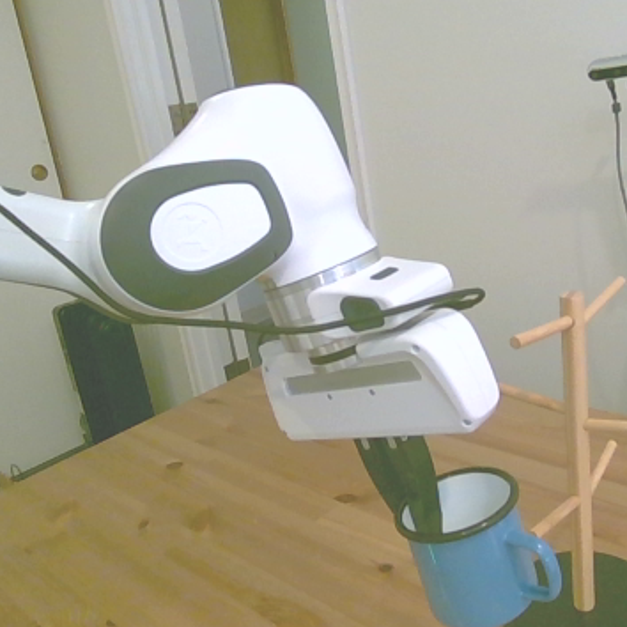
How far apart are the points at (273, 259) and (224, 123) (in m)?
0.09
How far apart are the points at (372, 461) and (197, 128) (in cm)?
26.1
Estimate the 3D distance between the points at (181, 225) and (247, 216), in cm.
3.8
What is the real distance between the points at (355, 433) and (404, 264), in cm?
13.5
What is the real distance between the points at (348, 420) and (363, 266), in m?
0.12
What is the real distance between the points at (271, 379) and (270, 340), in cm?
3.1
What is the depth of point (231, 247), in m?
0.40
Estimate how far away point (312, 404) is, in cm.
51.8
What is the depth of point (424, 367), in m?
0.44
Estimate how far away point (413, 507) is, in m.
0.49
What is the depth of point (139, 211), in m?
0.39
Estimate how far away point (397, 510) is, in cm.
50.7
